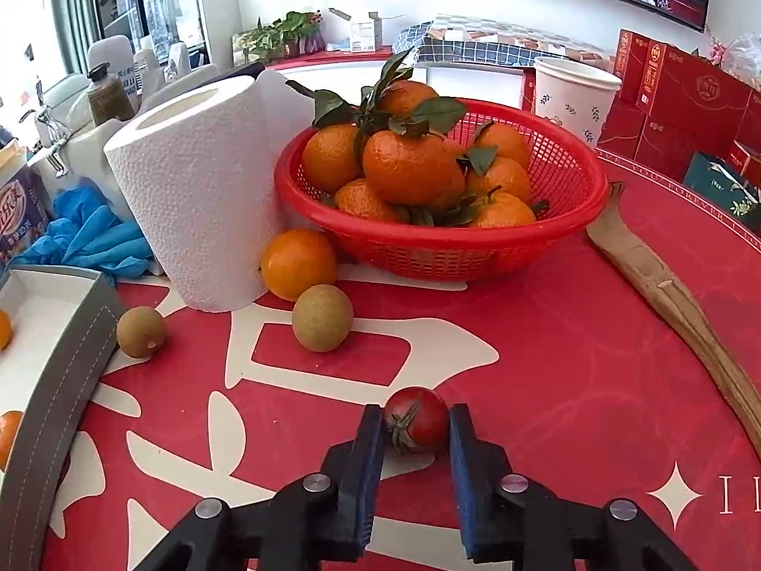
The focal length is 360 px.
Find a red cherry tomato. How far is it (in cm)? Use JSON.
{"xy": [414, 412], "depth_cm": 11.0}
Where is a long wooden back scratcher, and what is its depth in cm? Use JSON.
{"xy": [640, 265], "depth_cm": 17.1}
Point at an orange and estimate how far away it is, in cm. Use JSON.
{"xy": [298, 260], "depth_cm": 14.5}
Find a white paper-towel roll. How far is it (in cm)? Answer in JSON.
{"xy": [192, 163], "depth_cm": 10.7}
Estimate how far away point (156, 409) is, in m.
0.13
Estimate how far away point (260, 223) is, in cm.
14.8
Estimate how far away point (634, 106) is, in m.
0.93
